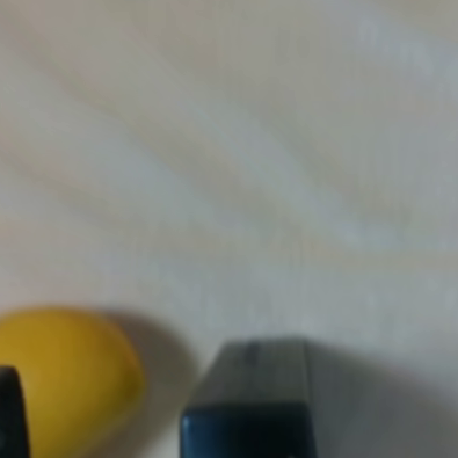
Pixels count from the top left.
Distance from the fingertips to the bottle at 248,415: 0.043 meters.
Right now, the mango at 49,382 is 0.145 meters from the gripper tips.
